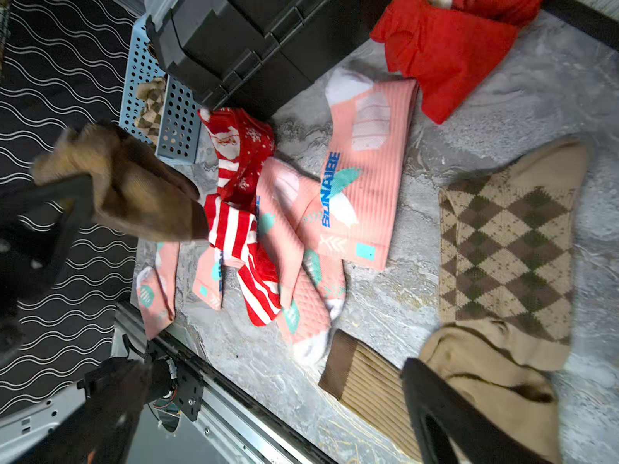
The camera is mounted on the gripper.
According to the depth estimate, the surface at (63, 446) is 5.4 cm from the camera.
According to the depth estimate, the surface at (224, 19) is 24.3 cm from the camera.
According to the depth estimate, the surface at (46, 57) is 50.0 cm from the camera.
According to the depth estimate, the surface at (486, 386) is 23.7 cm from the camera.
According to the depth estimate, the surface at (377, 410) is 29.0 cm from the camera.
